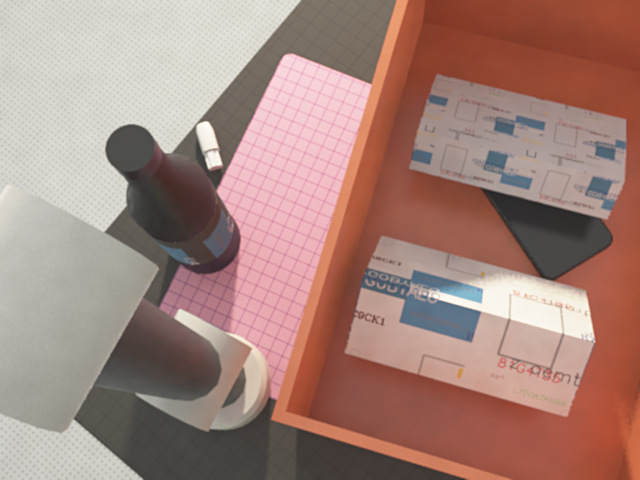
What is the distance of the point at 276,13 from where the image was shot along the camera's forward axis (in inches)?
69.96

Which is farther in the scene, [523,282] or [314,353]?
[523,282]

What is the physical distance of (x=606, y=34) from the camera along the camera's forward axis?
0.685 meters

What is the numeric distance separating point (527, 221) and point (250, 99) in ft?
0.871

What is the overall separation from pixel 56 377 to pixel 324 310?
0.332 metres

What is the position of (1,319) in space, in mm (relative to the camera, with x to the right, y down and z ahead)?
(-96, 24, 252)

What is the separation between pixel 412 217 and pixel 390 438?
184 millimetres

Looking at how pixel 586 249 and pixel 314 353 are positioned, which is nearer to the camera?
pixel 314 353

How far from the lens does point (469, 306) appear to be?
0.582m

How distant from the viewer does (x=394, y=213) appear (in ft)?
2.333

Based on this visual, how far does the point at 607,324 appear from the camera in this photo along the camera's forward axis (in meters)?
0.677

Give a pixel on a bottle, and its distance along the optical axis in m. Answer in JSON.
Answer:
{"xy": [174, 201], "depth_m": 0.552}

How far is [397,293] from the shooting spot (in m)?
0.589

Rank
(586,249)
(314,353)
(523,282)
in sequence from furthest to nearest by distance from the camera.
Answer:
(586,249)
(523,282)
(314,353)

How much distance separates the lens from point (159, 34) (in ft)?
5.850

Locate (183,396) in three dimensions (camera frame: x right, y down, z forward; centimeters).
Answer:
(-8.1, 9.3, 49.5)

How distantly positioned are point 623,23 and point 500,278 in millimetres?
228

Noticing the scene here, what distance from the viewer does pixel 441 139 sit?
0.645 m
